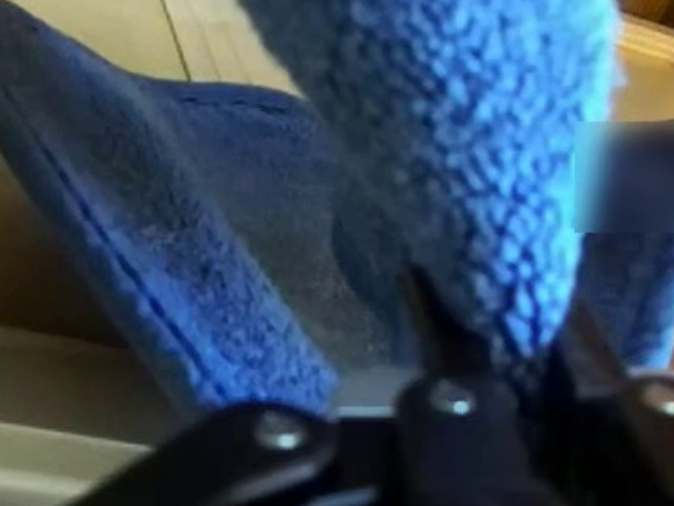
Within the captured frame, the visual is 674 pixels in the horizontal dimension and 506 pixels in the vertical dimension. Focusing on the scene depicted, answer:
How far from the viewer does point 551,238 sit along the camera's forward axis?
147 mm

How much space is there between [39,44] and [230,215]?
63 millimetres

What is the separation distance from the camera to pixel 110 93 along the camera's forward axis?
0.300 metres

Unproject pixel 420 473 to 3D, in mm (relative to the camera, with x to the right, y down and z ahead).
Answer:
(7, 19, 109)

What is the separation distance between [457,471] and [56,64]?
207 millimetres

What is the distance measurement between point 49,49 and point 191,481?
0.676ft

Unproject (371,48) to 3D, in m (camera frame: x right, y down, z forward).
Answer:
(0.004, -0.023, 0.141)

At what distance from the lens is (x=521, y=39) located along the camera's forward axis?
0.143 meters

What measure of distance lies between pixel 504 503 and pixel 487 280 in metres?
0.047

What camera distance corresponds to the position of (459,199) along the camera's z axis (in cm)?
14.5

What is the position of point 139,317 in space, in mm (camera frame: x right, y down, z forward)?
(-37, 12, 225)

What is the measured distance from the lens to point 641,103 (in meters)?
0.725

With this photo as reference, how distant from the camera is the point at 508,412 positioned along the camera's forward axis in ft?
0.417

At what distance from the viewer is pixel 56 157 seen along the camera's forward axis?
0.254m

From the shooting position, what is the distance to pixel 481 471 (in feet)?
0.363

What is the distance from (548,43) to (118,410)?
0.153 metres

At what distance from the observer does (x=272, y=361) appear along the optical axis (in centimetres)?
23.9
